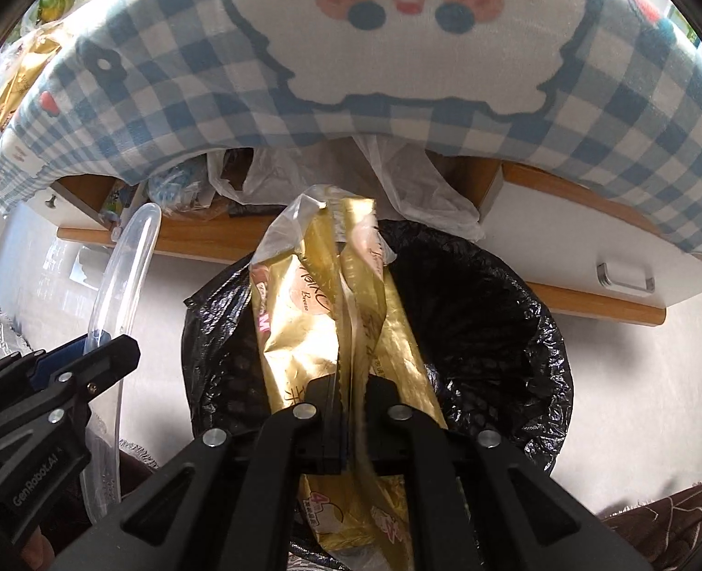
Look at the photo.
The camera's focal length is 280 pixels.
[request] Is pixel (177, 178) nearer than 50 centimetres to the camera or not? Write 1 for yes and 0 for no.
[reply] 1
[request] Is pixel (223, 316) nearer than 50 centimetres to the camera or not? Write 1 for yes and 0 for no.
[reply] 1
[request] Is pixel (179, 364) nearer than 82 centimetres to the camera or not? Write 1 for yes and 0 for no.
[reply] 1
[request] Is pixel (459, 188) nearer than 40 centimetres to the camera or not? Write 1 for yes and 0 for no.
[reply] 1
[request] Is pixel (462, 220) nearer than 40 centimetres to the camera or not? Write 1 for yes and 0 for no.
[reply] 1
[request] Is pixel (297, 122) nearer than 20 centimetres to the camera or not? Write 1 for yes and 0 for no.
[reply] 1
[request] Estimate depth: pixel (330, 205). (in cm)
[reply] 10.9 centimetres
